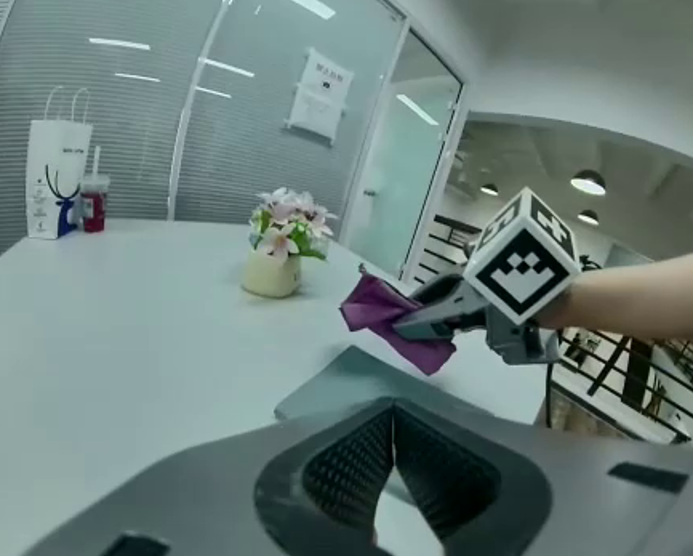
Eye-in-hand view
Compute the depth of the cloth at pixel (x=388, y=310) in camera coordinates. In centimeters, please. 26.5 centimeters.
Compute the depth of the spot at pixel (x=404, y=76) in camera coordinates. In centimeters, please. 183.2 centimeters.
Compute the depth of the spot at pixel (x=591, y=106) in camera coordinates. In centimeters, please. 107.3 centimeters.
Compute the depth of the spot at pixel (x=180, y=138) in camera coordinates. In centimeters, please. 98.0 centimeters.
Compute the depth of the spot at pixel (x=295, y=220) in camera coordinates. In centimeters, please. 39.2 centimeters.
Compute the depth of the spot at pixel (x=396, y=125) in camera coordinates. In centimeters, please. 218.2 centimeters.
